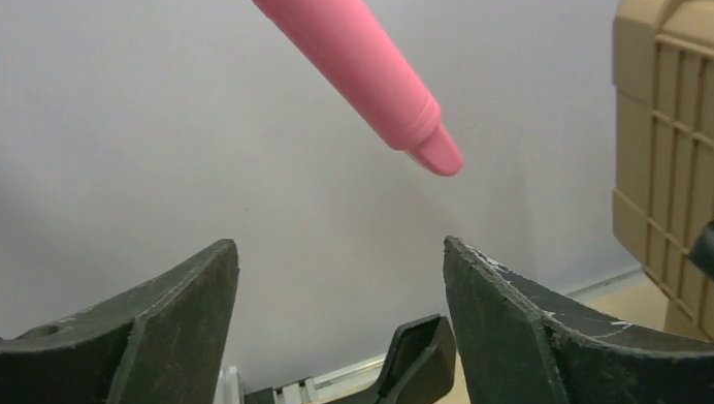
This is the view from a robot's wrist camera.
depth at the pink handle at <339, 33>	17 cm.
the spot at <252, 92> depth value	42 cm.
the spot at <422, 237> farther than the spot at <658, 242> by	23 cm.
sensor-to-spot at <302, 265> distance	52 cm.
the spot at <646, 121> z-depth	29 cm.
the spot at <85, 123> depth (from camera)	40 cm.
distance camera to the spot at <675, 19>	25 cm.
